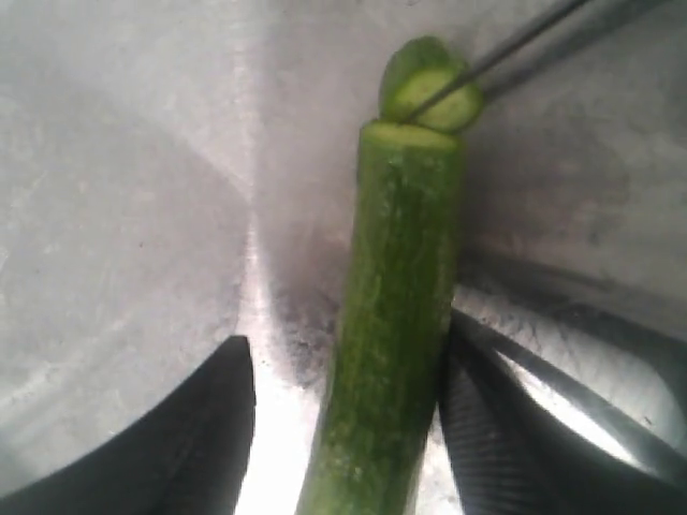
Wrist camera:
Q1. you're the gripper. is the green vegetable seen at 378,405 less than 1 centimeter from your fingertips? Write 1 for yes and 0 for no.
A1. 0

